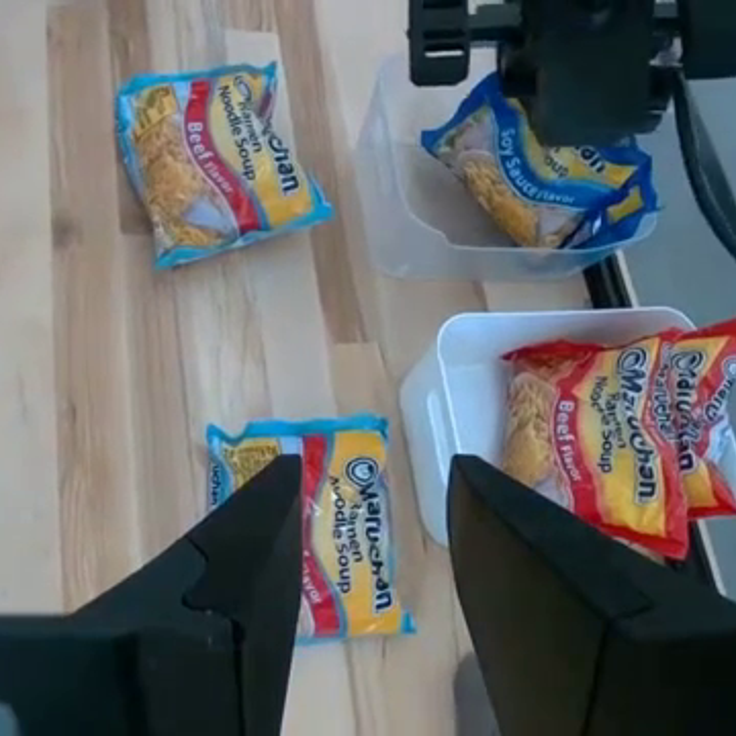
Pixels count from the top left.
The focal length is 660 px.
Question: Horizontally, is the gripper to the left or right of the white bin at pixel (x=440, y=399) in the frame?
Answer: left

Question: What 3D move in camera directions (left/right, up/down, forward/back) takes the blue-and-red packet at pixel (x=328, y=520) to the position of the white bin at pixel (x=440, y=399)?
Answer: right 66 millimetres, up 68 millimetres and forward 11 millimetres

